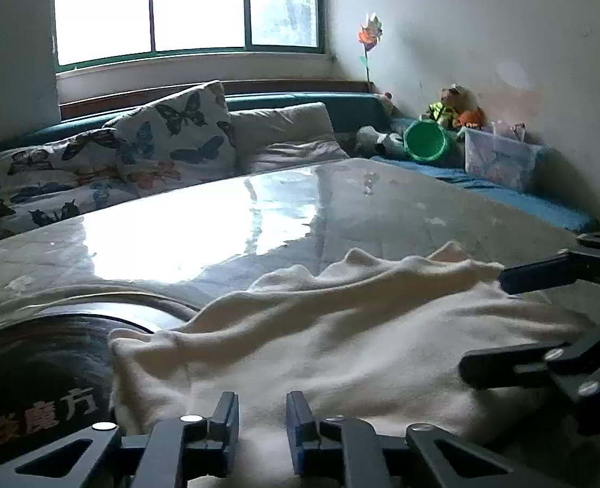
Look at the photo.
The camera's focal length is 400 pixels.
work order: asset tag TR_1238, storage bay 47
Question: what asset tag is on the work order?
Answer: TR_1238

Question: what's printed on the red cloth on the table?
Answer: the cloth is actually cream, and no print shows on it.

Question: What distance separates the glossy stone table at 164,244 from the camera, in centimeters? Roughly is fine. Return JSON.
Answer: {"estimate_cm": 38}

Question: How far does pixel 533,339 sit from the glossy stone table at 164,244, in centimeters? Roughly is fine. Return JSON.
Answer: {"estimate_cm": 33}

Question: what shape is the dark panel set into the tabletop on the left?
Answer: it looks round, with a curved rim.

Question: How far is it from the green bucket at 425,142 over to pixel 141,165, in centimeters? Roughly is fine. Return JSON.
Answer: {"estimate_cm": 148}

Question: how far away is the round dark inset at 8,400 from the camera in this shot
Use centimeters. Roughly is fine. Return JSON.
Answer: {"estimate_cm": 18}

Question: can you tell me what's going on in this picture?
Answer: a crumpled cream cloth lies on a shiny table in front of black gripper jaws, with cushions, toys and a bright window in the background.

